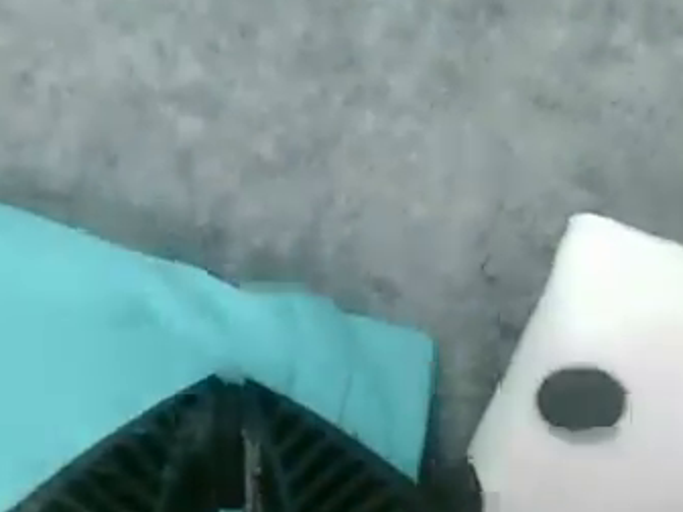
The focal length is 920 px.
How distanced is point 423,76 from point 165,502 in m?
0.06

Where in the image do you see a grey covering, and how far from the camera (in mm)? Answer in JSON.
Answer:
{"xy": [265, 13], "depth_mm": 115}

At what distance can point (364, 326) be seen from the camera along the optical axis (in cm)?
12.5

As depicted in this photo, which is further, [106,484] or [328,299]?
[328,299]

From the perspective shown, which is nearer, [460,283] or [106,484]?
[106,484]

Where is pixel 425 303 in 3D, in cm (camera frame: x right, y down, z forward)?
(1.2, 0.7, 12.7)

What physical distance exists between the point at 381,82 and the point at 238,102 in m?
0.02

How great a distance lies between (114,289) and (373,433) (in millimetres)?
39

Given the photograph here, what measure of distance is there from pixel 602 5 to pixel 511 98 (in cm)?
1.5

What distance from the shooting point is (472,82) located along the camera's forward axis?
119 millimetres

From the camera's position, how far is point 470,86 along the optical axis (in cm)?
11.9

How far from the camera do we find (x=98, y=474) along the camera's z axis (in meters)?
0.10

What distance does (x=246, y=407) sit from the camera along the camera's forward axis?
12.1cm

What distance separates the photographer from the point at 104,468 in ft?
0.35

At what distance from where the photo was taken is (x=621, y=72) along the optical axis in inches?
4.71

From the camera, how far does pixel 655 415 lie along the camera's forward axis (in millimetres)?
118

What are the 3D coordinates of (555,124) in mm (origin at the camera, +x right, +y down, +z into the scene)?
(27, -17, 121)
